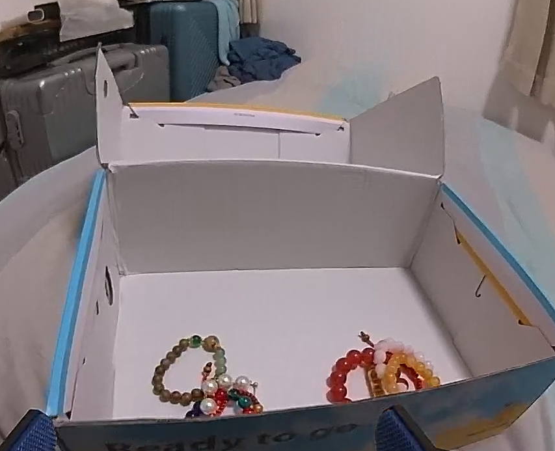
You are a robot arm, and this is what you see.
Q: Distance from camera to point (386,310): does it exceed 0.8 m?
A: Nope
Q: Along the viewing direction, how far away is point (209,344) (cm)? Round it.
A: ~31 cm
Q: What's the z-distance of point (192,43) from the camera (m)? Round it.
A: ~1.01 m
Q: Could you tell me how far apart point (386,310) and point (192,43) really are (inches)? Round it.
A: ~36 in
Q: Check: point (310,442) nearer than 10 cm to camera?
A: Nope
